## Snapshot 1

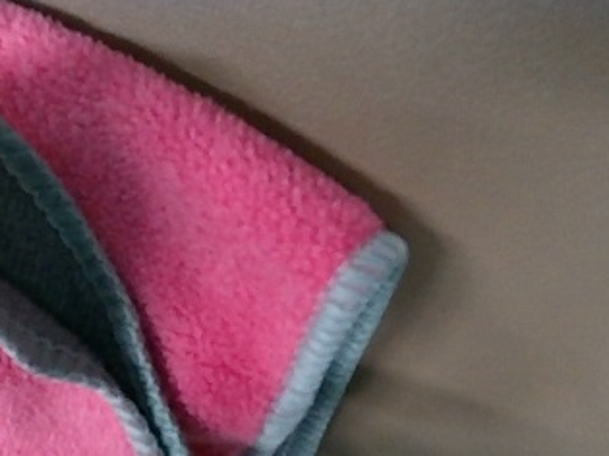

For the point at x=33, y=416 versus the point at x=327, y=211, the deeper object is the point at x=33, y=416.
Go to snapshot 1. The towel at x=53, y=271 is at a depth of 0.12 metres.
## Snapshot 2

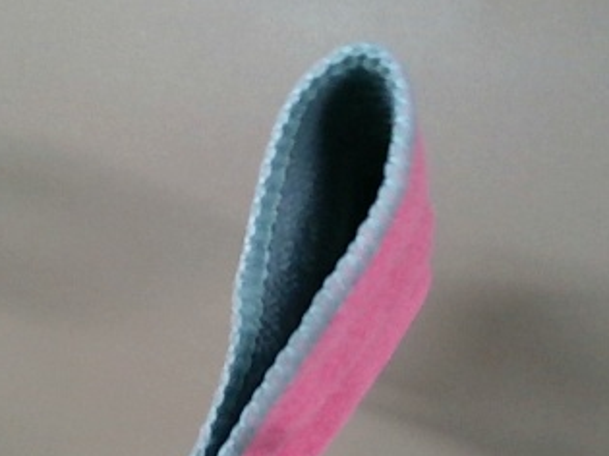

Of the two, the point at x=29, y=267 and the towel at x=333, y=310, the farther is the point at x=29, y=267.
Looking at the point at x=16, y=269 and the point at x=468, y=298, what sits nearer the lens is the point at x=468, y=298.
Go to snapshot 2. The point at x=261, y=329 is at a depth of 0.16 metres.
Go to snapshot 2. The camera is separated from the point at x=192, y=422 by 0.57 metres.
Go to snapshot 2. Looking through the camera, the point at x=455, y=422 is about 0.53 metres away.
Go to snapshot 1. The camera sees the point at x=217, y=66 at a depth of 0.12 metres.
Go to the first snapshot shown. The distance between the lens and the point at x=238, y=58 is 0.12 metres.
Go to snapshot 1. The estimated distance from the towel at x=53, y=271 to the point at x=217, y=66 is 0.04 metres.
